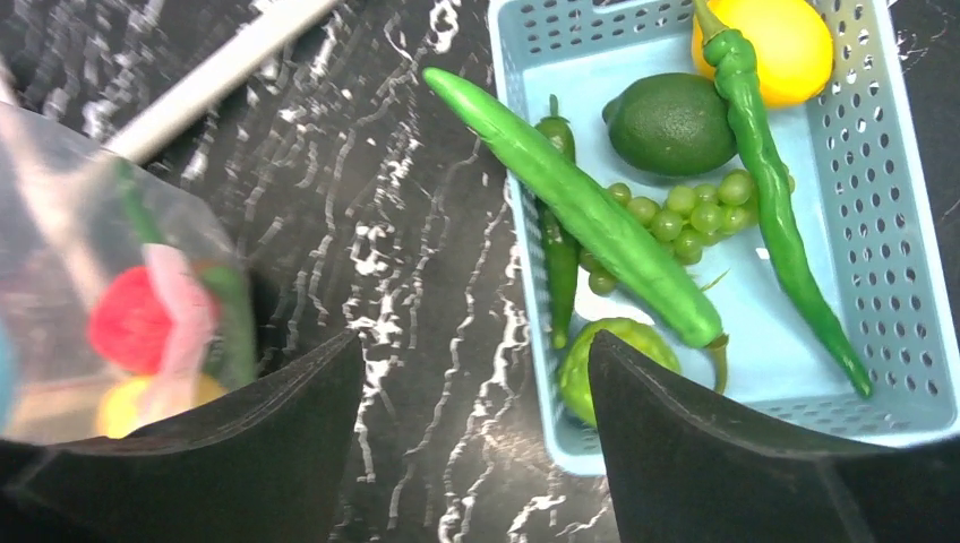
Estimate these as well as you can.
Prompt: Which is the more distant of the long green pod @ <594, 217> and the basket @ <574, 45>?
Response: The basket.

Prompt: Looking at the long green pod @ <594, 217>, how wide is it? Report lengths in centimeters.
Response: 3.0 cm.

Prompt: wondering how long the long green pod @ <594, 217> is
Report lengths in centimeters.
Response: 24.0 cm.

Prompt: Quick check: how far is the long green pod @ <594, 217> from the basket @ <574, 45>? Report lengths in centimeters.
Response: 15.3 cm.

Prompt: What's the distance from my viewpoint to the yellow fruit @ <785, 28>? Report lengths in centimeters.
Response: 28.6 cm.

